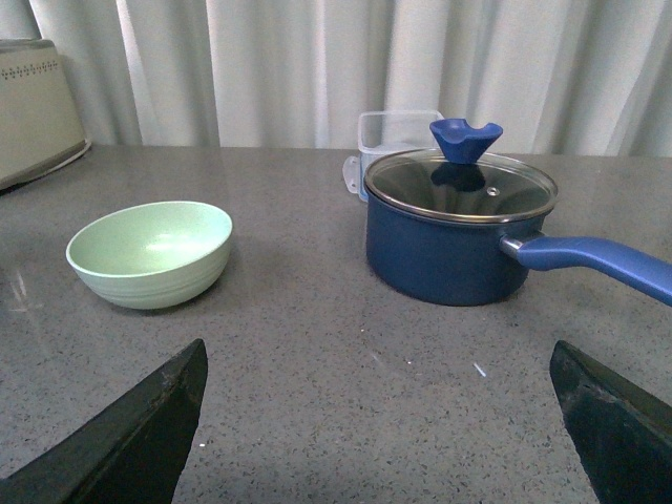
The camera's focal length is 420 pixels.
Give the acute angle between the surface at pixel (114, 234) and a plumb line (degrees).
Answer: 21
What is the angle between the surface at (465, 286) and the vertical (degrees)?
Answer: 7
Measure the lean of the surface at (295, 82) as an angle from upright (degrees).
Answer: 2
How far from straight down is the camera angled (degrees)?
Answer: 60
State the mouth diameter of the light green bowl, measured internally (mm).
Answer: 129
